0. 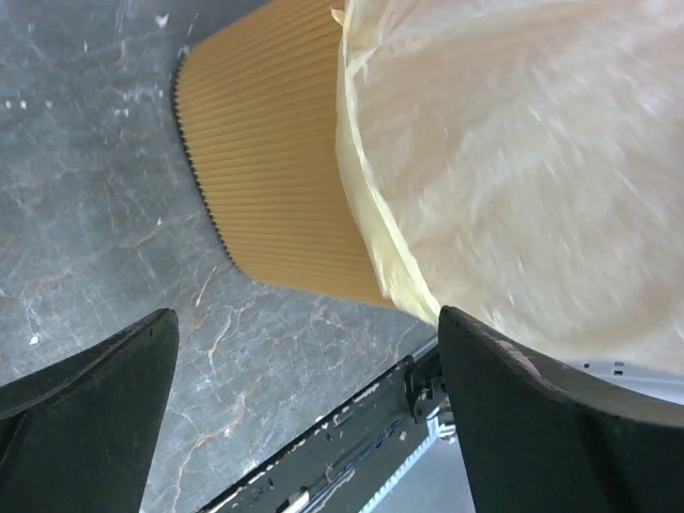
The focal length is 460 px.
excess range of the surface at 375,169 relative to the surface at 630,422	13.5 centimeters
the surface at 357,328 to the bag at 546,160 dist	32.7 centimeters
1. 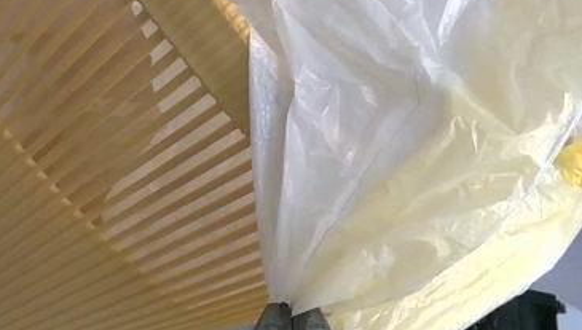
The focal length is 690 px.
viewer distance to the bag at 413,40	14.9 centimeters
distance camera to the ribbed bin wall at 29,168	21.9 centimeters
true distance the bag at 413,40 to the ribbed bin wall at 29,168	13.2 centimeters
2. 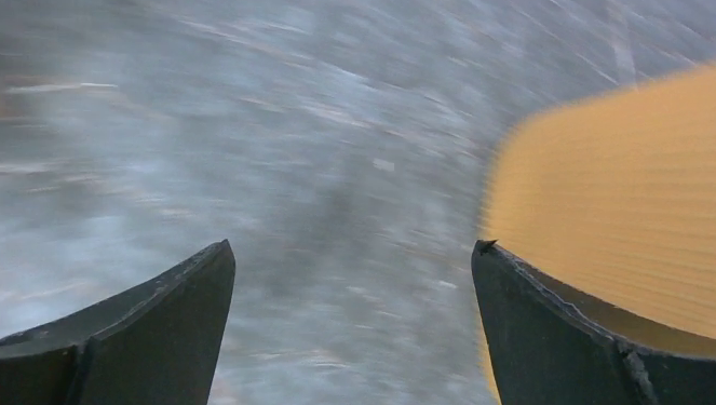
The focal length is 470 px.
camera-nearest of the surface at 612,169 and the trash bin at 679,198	the trash bin at 679,198
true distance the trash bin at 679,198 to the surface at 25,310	26.2 centimeters
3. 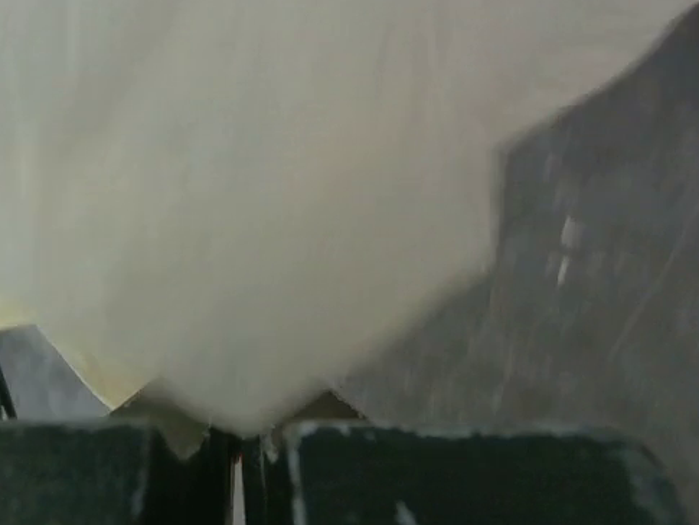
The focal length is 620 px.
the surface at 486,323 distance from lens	36.9 centimeters
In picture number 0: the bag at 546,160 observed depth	18.8 centimeters
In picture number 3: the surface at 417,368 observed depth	36.2 centimeters
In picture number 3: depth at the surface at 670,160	39.5 centimeters
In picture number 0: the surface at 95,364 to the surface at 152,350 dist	2.8 centimeters
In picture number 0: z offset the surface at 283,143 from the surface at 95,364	15.9 centimeters
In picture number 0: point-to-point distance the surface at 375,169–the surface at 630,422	14.9 centimeters
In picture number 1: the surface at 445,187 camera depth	14.2 centimeters
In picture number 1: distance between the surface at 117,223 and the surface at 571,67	14.1 centimeters
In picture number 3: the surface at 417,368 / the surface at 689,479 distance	13.4 centimeters
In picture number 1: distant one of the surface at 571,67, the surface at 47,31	the surface at 47,31
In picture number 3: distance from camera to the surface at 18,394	38.3 centimeters
